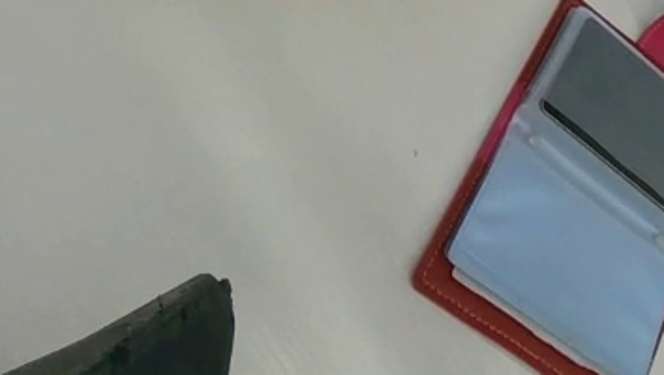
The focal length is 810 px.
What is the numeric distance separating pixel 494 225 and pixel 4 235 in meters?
0.157

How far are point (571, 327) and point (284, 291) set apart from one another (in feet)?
0.352

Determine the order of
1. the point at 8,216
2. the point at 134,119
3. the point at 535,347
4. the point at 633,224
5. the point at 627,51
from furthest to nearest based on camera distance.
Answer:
the point at 627,51
the point at 633,224
the point at 535,347
the point at 134,119
the point at 8,216

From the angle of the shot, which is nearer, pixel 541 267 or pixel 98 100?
pixel 98 100

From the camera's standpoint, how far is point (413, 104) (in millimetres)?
305

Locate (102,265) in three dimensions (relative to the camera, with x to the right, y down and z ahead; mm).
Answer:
(-65, 23, 251)

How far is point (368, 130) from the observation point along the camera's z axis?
29.5 cm

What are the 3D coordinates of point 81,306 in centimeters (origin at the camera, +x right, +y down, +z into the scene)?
(-6.9, 3.4, 24.7)

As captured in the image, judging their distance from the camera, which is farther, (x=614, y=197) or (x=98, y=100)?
(x=614, y=197)

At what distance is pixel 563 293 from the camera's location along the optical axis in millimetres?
294

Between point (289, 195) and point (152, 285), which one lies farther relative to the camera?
point (289, 195)

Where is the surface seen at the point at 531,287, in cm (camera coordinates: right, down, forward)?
(7.4, 3.7, 29.0)

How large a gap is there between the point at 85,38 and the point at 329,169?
0.285 feet

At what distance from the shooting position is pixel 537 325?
0.287m

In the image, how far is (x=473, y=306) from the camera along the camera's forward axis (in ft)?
0.933

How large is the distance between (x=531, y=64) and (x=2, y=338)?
21.6cm

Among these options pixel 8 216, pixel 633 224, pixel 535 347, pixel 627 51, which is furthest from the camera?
pixel 627 51

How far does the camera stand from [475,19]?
1.074 ft

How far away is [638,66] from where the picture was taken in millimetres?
333

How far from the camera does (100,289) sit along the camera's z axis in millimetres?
249

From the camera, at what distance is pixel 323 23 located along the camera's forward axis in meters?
0.302

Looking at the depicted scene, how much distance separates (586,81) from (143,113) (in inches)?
6.73

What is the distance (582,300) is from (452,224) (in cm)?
5.8
